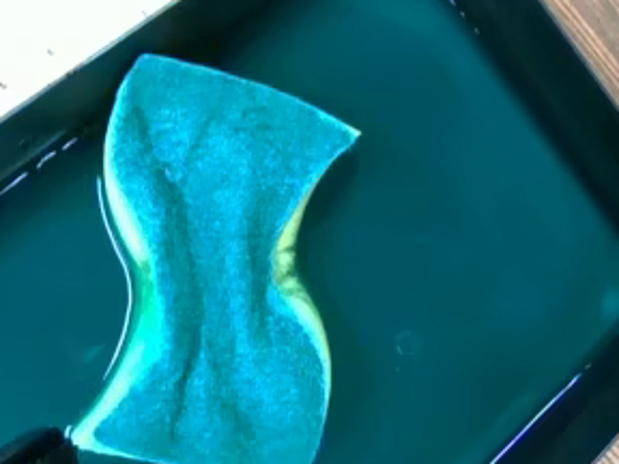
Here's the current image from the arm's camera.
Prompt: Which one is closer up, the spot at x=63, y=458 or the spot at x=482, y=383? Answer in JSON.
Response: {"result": "spot at x=63, y=458"}

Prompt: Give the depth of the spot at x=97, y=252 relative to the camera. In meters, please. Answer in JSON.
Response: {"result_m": 0.230}

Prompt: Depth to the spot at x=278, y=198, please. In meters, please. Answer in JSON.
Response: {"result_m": 0.205}

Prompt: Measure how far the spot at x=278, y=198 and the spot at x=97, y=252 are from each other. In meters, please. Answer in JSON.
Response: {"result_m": 0.063}

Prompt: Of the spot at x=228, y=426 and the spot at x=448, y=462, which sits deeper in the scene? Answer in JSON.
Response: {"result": "spot at x=448, y=462"}

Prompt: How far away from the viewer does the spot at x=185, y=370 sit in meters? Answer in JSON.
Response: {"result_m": 0.200}

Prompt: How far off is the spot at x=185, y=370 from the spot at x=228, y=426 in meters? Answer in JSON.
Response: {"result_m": 0.020}

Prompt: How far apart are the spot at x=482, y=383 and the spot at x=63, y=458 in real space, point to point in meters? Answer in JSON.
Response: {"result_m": 0.176}

